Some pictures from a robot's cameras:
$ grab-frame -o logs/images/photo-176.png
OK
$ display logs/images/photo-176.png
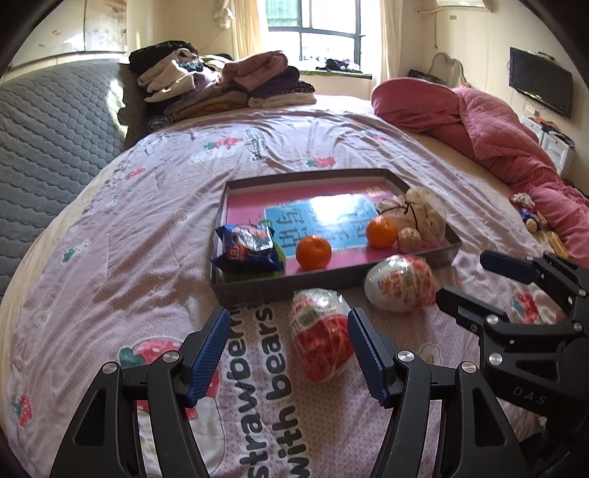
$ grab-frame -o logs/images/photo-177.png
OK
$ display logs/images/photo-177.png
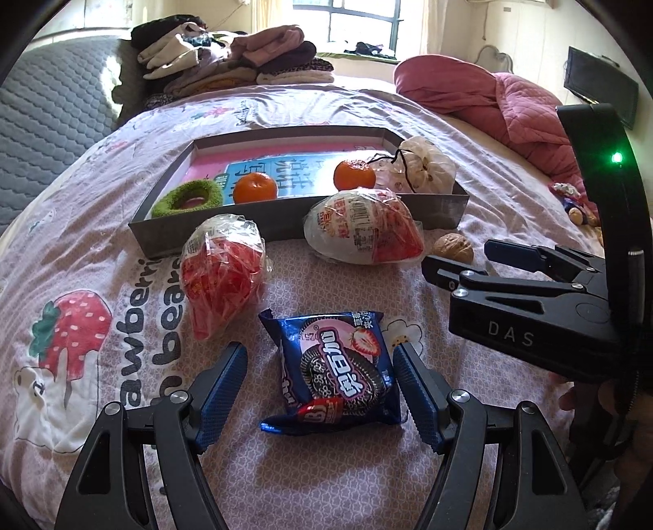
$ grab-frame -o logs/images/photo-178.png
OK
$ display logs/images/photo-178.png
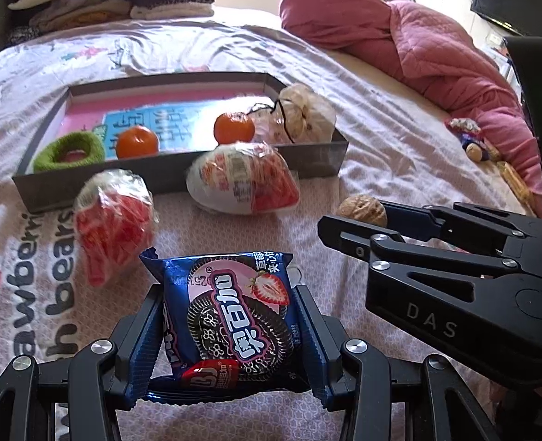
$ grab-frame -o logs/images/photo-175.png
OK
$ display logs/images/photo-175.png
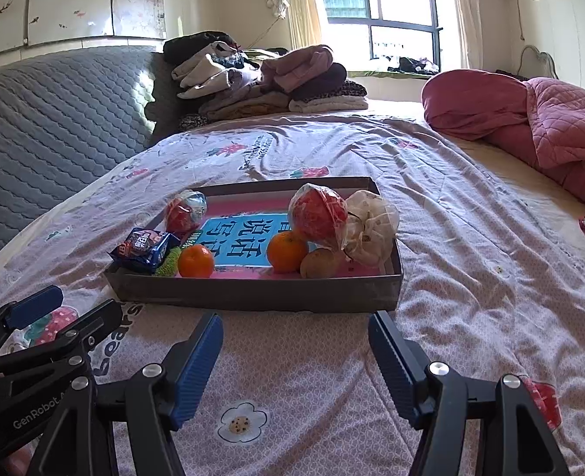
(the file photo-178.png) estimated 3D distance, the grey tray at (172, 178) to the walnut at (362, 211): 14 cm
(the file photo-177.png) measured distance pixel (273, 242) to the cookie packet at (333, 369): 12 cm
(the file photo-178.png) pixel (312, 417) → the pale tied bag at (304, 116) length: 25 cm
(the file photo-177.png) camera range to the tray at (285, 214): 18 cm
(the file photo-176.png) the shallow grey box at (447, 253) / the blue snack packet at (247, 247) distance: 24 cm
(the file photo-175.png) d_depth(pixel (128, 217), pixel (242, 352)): 21 cm
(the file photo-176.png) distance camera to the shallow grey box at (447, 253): 23 cm
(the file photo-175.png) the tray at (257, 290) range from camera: 21 cm
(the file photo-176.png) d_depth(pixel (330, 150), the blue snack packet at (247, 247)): 31 cm
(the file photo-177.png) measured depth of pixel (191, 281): 11 cm
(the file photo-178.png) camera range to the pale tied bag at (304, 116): 27 cm
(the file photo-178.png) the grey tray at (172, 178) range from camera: 21 cm
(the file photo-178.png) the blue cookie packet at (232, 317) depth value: 10 cm
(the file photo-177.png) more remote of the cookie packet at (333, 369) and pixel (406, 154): Pixel (406, 154)
